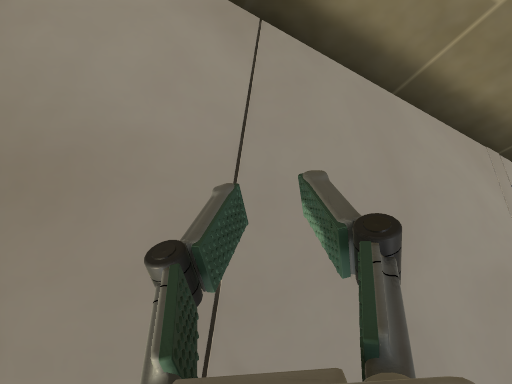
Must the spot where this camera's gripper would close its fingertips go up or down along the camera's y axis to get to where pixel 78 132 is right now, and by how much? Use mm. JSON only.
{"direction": "up", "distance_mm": 75}

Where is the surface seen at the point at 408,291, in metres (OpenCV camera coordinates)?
(0.232, 0.151, 0.498)

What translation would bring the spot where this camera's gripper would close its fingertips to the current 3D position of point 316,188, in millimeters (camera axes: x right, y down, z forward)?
(18, -10, -17)

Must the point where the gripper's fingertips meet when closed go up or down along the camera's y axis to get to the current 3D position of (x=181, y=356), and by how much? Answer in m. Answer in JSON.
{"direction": "down", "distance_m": 0.037}

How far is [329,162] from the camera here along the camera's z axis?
546 mm

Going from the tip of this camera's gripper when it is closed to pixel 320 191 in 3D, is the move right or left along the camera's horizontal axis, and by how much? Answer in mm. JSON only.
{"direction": "right", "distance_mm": 19}

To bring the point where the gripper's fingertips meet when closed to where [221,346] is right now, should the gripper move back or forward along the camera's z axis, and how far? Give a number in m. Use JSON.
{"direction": "forward", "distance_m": 0.178}

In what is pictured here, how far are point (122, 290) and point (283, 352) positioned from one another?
0.186 metres

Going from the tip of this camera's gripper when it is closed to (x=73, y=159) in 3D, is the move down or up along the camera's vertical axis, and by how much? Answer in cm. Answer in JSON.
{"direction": "up", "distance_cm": 4.3}

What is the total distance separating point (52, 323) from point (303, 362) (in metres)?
0.258

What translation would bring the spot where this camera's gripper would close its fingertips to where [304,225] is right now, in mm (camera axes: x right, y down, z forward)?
(60, 39, 302)

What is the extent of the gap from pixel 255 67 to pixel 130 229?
1.187 ft

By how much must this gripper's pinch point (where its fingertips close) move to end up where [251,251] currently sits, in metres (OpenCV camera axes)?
(-0.013, 0.065, 0.244)

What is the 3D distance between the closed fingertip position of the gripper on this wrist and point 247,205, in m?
0.272

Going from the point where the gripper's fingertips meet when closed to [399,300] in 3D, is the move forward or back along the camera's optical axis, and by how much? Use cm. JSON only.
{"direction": "back", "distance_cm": 6.6}

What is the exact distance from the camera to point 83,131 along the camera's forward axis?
36.9cm

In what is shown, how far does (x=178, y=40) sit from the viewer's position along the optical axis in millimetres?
506

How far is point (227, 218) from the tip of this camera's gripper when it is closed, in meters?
0.024

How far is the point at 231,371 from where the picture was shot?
330 mm

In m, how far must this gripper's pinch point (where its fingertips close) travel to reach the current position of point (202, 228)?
0.041
